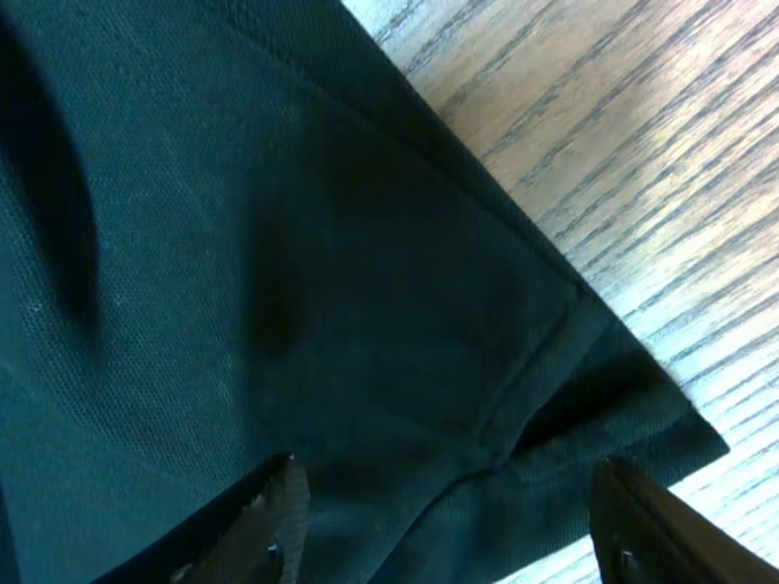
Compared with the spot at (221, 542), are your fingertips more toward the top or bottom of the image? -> Top.
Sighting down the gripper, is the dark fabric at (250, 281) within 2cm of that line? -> No.
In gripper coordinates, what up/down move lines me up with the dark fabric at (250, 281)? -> Up: 2.5cm.
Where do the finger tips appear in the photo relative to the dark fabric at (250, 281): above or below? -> Below.
